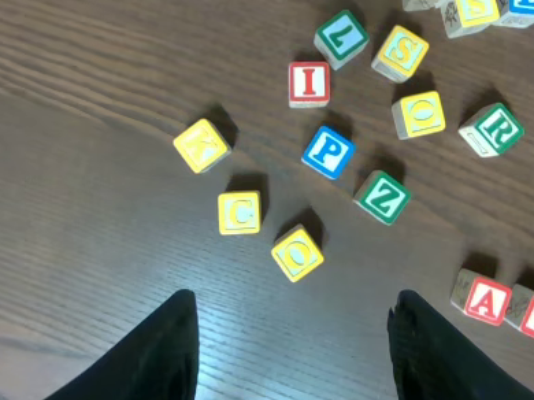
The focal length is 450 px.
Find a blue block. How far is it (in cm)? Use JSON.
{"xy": [329, 154], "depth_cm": 33.0}
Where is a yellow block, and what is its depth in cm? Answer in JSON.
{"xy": [297, 255], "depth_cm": 32.8}
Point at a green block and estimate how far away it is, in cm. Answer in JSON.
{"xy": [384, 197], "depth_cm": 33.0}
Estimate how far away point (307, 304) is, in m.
0.357
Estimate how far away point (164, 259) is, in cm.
35.6
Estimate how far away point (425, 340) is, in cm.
7.3
